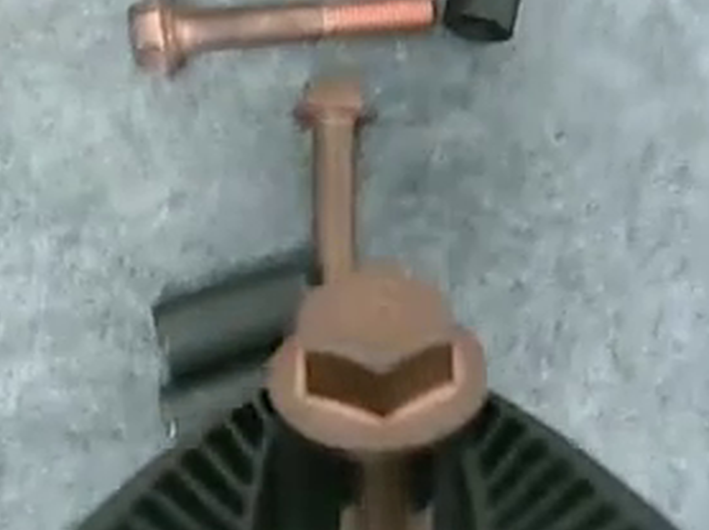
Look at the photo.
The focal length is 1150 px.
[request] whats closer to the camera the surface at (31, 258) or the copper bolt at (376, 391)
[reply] the copper bolt at (376, 391)
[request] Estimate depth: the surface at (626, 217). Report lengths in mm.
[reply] 295 millimetres
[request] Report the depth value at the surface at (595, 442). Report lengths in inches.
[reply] 11.2 inches
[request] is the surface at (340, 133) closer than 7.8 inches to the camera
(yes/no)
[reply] no
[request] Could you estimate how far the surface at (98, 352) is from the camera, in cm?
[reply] 26.9 centimetres
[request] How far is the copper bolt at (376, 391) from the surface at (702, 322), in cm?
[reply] 20.2 centimetres
